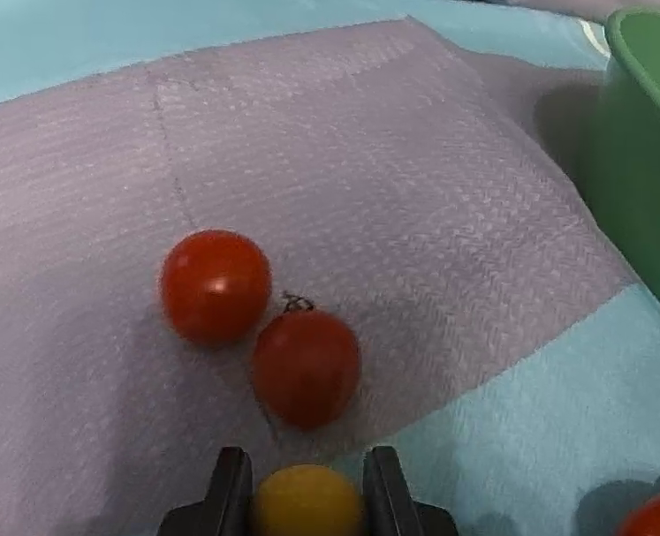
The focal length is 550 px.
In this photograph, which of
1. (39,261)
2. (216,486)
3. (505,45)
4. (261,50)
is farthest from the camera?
(505,45)

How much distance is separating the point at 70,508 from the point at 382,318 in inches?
3.97

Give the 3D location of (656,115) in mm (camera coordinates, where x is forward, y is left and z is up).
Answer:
(139, -98, 48)

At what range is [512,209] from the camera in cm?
17.0

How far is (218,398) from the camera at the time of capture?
14.0cm

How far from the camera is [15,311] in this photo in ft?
0.48

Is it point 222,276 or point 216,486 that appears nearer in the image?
point 216,486

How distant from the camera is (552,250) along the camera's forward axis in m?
0.16

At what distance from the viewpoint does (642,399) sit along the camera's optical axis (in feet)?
0.42

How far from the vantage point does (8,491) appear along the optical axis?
11.4 centimetres

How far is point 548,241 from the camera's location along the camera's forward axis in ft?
0.53

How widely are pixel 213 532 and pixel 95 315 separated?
89mm

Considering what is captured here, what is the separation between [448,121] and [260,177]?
0.241 ft

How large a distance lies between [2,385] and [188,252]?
0.07 meters

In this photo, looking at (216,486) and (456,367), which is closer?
(216,486)

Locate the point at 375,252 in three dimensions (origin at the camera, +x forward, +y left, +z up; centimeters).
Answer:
(17.1, -1.4, 0.5)

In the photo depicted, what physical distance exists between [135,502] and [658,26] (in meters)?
0.28

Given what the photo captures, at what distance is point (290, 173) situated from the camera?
0.19 m

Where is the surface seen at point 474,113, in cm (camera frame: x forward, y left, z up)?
(19.7, -5.5, 5.9)

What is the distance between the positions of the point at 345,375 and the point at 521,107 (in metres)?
0.18

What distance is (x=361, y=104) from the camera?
0.21m

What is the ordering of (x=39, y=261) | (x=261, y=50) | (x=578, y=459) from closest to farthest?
(x=578, y=459) < (x=39, y=261) < (x=261, y=50)

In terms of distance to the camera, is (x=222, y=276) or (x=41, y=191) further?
(x=41, y=191)
